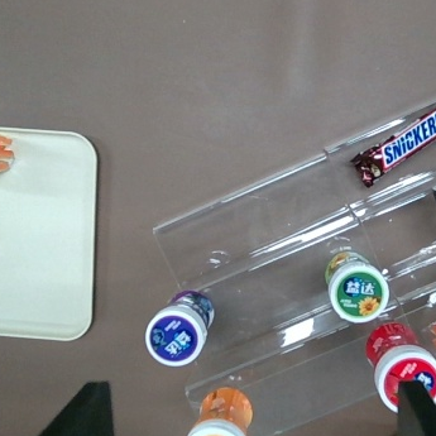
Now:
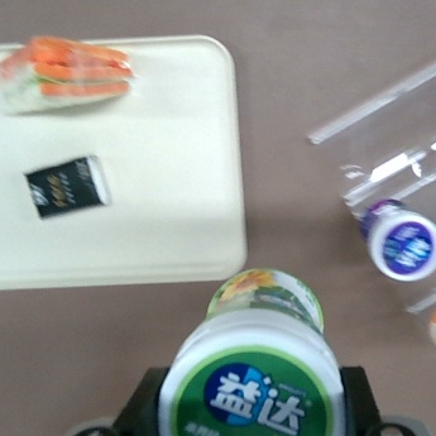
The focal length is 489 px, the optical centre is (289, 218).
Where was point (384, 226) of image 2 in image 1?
[156, 317]
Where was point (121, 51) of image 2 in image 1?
[7, 136]
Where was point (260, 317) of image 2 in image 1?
out of view
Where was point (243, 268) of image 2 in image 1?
[89, 333]
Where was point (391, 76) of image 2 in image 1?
[231, 183]
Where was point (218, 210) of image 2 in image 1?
[70, 278]
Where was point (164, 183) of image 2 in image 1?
[29, 250]
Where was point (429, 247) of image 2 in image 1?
[190, 339]
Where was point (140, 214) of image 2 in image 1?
[5, 274]
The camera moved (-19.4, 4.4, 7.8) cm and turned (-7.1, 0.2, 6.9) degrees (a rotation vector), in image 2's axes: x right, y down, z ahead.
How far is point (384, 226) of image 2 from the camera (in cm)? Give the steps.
Same point in image 1: (156, 317)
Lens distortion: small
Without the rotation = (156, 317) rotated by (7.1, -0.2, -6.9) degrees = (166, 270)
Shift in x = 166 − 384 = -218 px
Pixels from centre = 166 − 289 = -123 px
Depth = (focal length × move right − pixels from centre × move ahead) ÷ shift = (489 × (-19.4) − (-123) × 7.8) ÷ (-218) = (-9486.6 − (-959.4)) ÷ (-218) = -8527.2 ÷ (-218) = 39.1 cm
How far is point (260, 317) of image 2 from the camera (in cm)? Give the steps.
Same point in image 1: out of view, so can't triangulate
Estimated depth ≈ 13.8 cm
